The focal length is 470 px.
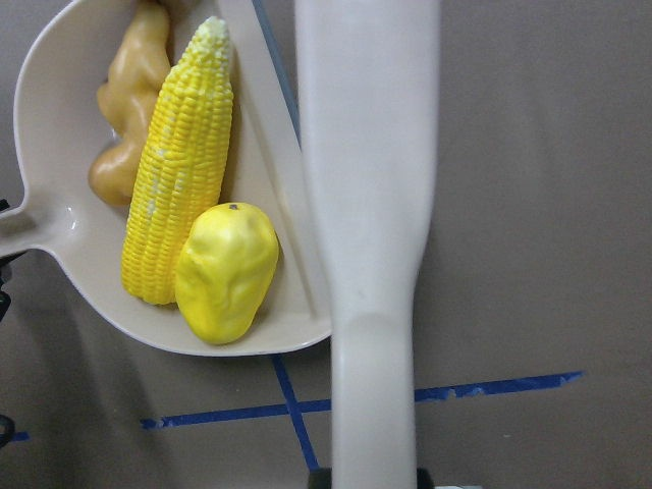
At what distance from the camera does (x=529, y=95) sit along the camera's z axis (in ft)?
0.91

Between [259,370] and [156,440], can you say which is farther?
[156,440]

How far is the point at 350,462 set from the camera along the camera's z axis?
0.12 metres

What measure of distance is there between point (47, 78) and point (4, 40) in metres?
0.10

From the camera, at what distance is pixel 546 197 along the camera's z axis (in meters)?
0.29

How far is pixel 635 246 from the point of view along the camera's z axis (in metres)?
0.28

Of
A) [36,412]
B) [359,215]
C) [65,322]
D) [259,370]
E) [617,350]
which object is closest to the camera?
[359,215]

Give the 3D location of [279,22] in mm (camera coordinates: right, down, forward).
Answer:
(-30, -139, 298)

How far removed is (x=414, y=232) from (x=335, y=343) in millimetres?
35

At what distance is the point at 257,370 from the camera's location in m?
0.38

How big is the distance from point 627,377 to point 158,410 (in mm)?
370

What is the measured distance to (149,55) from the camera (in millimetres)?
288

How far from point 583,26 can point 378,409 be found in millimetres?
252

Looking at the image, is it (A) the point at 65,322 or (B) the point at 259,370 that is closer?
(B) the point at 259,370

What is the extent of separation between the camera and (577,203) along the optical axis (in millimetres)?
286

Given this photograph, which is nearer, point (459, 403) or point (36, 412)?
point (459, 403)

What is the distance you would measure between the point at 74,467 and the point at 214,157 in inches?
14.91

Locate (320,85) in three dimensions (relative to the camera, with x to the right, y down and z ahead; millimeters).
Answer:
(-2, -40, 119)

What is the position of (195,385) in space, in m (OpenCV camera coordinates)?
(-0.113, 0.122, 0.403)

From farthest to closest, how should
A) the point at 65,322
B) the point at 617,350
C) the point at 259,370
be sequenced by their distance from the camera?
1. the point at 65,322
2. the point at 259,370
3. the point at 617,350

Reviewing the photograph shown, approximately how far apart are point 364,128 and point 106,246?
28.0 cm

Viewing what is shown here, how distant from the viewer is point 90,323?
41.5cm

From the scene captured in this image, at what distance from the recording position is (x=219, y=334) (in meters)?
0.31
